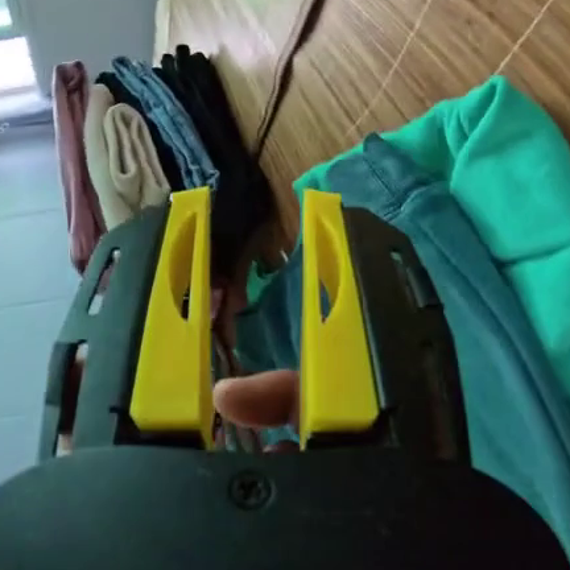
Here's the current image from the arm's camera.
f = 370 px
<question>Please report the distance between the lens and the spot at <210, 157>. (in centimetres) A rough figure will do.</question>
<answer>~47 cm</answer>
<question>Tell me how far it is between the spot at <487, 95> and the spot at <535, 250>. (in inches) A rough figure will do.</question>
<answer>~4 in</answer>
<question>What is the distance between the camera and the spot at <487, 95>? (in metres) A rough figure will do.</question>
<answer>~0.19 m</answer>
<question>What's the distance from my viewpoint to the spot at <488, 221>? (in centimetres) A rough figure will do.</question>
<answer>~21 cm</answer>
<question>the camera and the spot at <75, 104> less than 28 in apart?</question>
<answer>Yes</answer>
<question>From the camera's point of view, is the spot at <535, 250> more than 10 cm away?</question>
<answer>Yes</answer>
